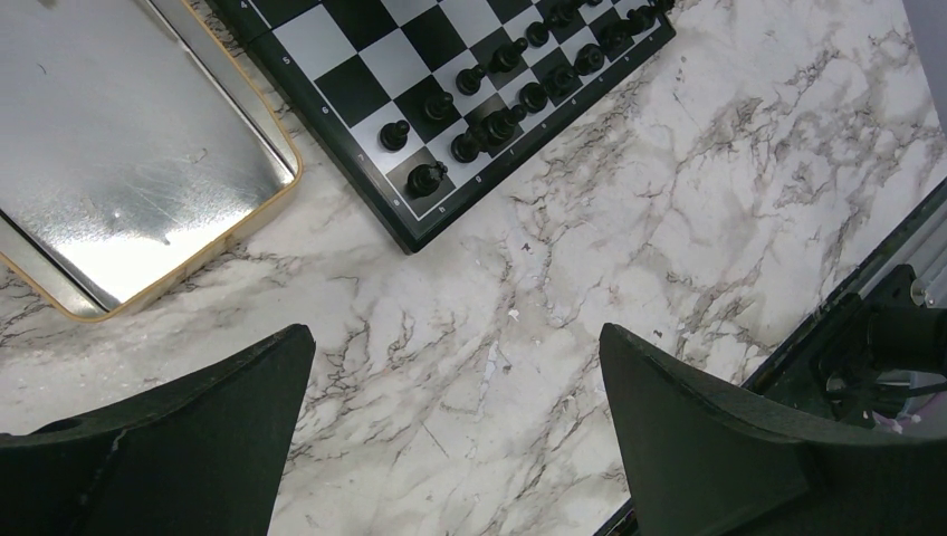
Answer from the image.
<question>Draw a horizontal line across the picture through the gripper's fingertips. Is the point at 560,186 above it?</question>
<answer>yes</answer>
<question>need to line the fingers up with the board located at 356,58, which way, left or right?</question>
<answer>left</answer>
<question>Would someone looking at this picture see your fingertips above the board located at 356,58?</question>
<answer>no</answer>
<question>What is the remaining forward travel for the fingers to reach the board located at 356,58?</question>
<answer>0.190 meters</answer>
